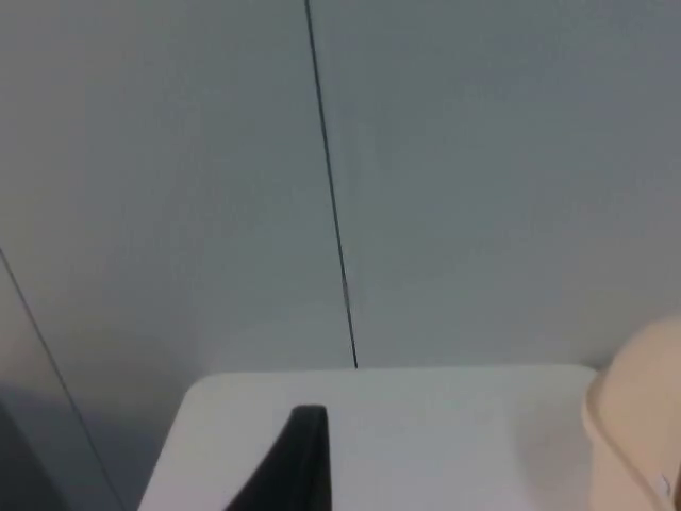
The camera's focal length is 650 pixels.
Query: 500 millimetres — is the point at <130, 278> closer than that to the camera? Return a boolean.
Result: False
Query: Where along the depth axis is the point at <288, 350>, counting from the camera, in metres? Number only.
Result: 0.809
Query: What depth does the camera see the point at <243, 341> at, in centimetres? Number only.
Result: 80.4
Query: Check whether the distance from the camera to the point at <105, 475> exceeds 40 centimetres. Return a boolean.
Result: True
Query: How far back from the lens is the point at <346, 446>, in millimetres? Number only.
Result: 712
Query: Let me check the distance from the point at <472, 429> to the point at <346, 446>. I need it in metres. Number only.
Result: 0.140
